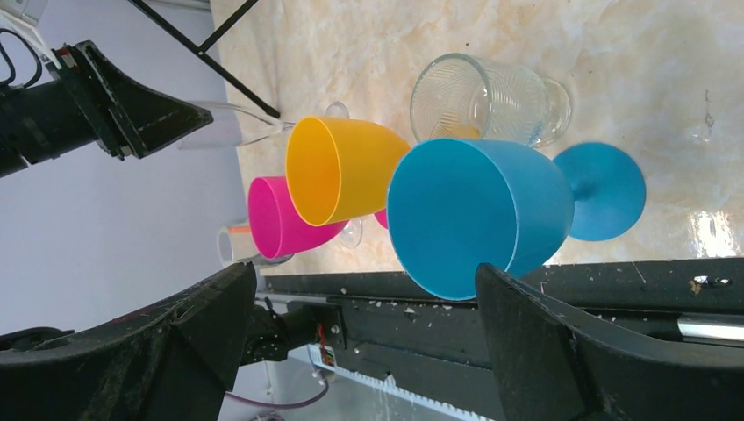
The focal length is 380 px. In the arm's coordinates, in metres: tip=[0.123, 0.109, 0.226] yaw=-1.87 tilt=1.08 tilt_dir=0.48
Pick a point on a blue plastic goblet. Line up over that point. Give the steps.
Blue plastic goblet: at (478, 214)
Spot straight below the gripper: (601, 208)
Error right in the picture ≈ -0.033 m
Error up in the picture ≈ 0.002 m
Picture right, in the arm's axes = (cos(yaw), sin(yaw)) = (cos(-1.87), sin(-1.87)) = (-0.295, -0.956)
Picture up, in the arm's axes = (-sin(yaw), cos(yaw)) = (0.956, -0.295)
Move = error right × picture right + error up × picture up = -0.033 × (-0.295, -0.956) + 0.002 × (0.956, -0.295) = (0.012, 0.031) m
Target = tip + move = (0.123, 0.109) + (0.012, 0.031) = (0.135, 0.140) m
Length of the move = √(0.012² + 0.031²) = 0.033 m
Lined up before the move (within 0.02 m)? 0.033 ≥ 0.02, so no
